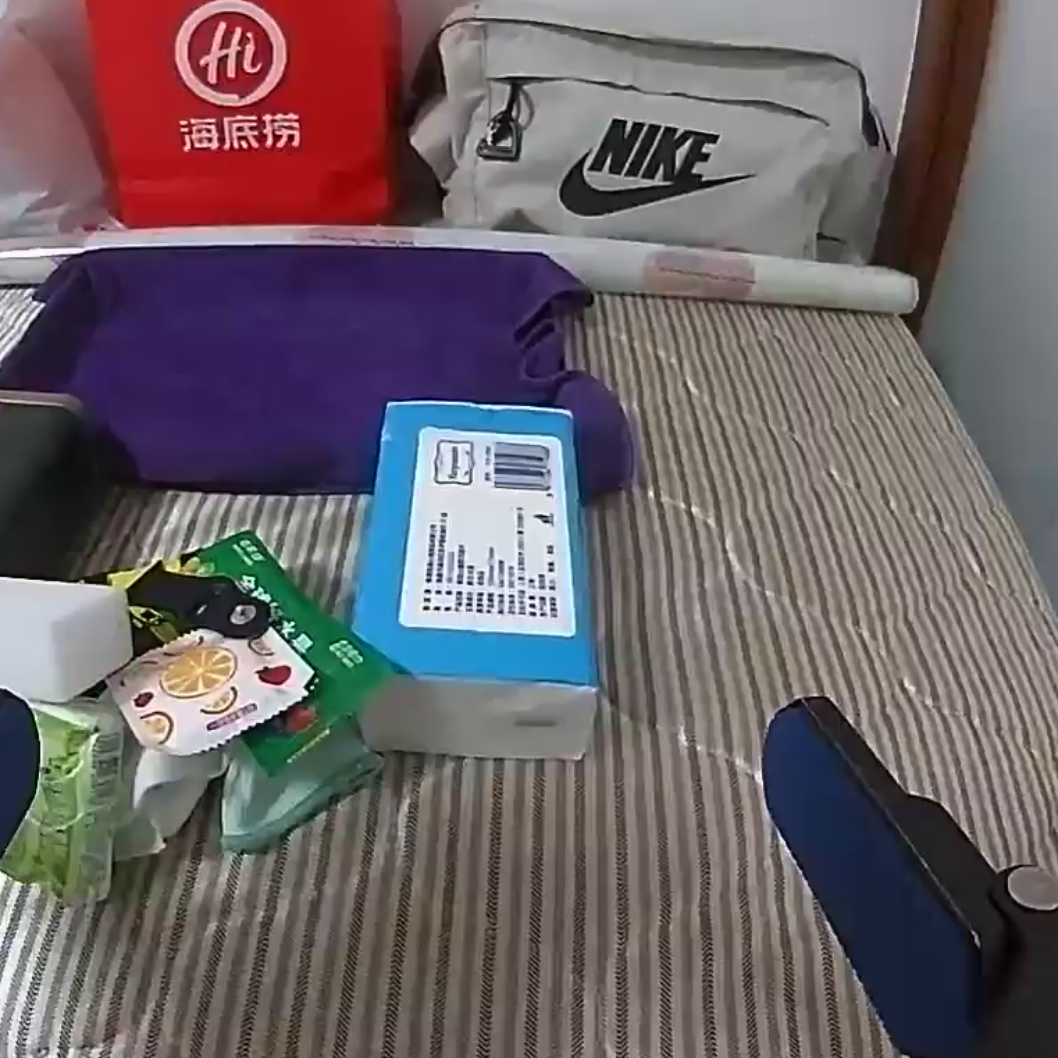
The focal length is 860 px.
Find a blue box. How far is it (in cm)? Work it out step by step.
Position in the image: (473, 545)
Opposite edges: (357, 580), (587, 580)
Apparent size = 587 - 357 = 230 px
True size ≈ 8.7 cm
Depth = focal length * true size / apparent size = 860 * 8.7 / 230 = 32.5 cm
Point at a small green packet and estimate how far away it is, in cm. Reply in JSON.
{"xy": [64, 845], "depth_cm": 25.4}
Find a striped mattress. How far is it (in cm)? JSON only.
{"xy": [590, 958], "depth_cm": 26.0}
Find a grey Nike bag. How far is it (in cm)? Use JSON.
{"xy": [551, 124], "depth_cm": 58.0}
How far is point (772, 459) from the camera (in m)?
0.465
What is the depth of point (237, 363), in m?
0.531
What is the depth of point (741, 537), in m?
0.418
